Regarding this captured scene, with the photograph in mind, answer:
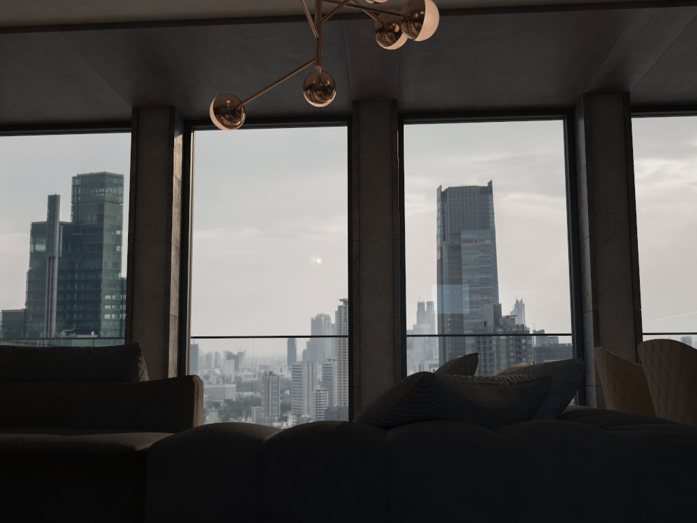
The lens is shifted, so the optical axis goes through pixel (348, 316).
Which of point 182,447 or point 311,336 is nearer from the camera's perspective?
point 182,447

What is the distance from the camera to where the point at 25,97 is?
5.01 m

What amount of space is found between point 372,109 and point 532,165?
148 centimetres

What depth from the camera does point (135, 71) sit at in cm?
459

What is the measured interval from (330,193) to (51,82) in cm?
239

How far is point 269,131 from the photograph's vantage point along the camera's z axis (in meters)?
5.43

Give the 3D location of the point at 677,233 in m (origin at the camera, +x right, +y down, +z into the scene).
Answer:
(2.80, -0.71, 5.11)

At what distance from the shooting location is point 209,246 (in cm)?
535

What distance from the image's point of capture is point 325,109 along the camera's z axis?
5264mm

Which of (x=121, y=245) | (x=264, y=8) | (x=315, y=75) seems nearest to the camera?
(x=315, y=75)

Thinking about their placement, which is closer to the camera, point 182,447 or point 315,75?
point 182,447

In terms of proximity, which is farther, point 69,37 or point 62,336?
point 62,336

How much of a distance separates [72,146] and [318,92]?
3.24 meters

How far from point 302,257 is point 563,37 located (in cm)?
262

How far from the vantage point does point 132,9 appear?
3897mm

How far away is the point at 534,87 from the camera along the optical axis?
4871mm

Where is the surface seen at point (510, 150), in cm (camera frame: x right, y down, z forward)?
(142, -146, 527)

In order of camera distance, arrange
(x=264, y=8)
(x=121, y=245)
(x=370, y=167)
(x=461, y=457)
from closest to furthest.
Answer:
(x=461, y=457) < (x=264, y=8) < (x=370, y=167) < (x=121, y=245)

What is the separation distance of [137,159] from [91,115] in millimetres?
657

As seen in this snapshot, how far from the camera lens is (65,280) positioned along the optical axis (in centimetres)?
540

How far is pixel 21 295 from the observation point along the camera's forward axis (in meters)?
5.42

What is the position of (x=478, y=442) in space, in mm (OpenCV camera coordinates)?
(224, 216, 1034)

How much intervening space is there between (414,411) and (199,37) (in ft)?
12.5
